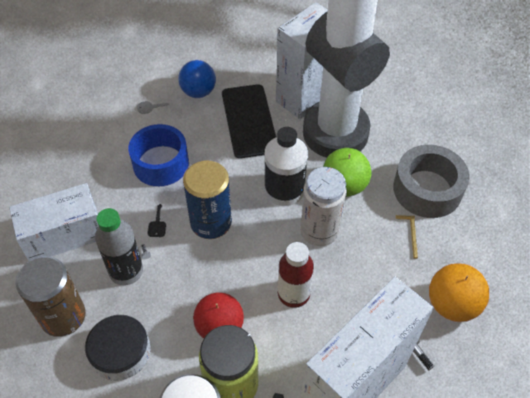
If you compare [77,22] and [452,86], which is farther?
[77,22]

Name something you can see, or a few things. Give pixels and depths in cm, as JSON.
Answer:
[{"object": "hex key", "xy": [412, 232], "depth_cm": 104.6}, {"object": "box", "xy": [297, 64], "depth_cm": 108.8}]

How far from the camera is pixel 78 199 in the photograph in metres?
1.002

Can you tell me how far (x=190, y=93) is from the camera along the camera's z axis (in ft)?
3.867

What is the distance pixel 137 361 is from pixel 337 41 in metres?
0.522

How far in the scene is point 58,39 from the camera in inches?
51.23

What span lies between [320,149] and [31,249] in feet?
1.591

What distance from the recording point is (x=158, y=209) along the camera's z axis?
107.4 centimetres

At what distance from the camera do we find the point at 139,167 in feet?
3.522

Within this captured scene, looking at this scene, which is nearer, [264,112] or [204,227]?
[204,227]

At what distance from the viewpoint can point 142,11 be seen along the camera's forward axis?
1349mm

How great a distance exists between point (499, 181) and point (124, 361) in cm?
66.2

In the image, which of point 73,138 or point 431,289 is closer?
point 431,289

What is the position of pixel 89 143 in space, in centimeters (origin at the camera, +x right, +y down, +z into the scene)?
(-30.1, -9.6, 115.5)

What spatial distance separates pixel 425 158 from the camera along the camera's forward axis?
1.094 meters

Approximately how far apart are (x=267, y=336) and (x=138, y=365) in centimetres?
18.3

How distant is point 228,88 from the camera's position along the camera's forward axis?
1218mm

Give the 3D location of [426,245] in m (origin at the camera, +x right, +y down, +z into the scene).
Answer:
(0.251, 0.071, 1.041)
